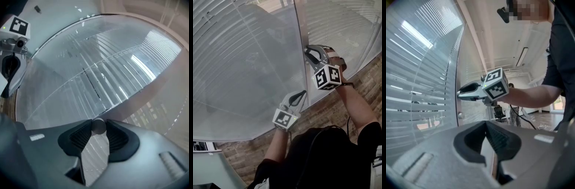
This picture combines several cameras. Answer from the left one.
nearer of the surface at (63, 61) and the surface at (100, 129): The surface at (100, 129).
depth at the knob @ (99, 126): 99 mm.
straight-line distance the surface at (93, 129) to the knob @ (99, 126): 13 mm.
